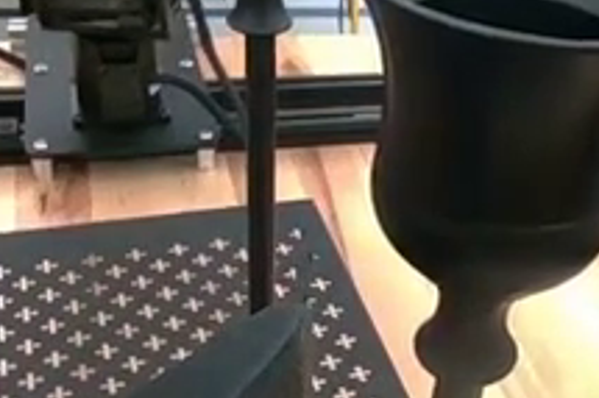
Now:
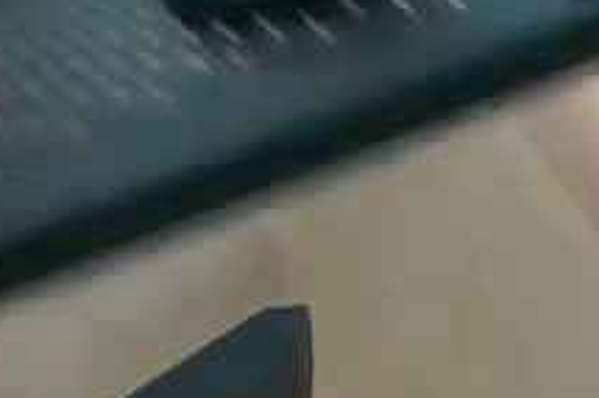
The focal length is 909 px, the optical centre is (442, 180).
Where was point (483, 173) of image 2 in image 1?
out of view
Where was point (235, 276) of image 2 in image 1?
out of view
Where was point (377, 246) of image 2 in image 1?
out of view
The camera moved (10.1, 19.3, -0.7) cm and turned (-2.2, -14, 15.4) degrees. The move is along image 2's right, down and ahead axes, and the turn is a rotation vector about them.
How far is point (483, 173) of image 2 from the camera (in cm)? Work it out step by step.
Match in image 1: out of view, so can't triangulate
Estimated depth ≈ 34.0 cm
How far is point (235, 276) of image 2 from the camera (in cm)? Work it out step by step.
Match in image 1: out of view, so can't triangulate
Estimated depth ≈ 32.1 cm
